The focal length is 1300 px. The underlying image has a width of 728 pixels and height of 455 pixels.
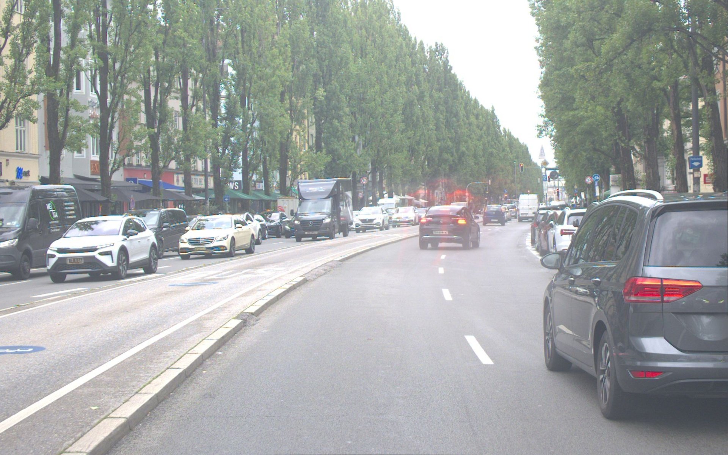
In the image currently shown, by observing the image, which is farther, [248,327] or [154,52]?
[154,52]

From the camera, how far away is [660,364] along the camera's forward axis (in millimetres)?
8309

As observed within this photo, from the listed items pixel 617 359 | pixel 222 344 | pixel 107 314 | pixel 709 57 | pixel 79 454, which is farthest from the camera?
pixel 709 57

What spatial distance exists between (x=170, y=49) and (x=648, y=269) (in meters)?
67.2

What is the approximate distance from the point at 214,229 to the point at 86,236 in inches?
501

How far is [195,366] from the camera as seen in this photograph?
11.7 meters

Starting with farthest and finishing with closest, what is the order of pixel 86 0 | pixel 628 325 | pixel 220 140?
pixel 220 140
pixel 86 0
pixel 628 325

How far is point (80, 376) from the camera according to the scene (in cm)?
1114

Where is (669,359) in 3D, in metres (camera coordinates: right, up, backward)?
(1.96, -0.86, -8.28)

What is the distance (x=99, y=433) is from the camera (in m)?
8.32

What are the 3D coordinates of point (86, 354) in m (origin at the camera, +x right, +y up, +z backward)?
(-2.75, -1.30, -12.99)

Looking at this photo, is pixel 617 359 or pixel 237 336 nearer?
pixel 617 359

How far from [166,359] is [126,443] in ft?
13.6

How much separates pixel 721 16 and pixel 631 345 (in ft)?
89.7

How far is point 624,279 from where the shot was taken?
8.97m

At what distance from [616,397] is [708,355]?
1.10 m

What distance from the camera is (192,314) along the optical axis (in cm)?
1780

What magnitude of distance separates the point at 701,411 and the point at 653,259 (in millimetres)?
1251

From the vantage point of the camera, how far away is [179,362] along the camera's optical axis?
12.0 metres

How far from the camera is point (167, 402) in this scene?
9762 mm

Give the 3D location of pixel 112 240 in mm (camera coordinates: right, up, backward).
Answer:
(-6255, -441, -32601)

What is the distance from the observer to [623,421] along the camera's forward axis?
891 centimetres

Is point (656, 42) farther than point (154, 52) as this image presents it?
No
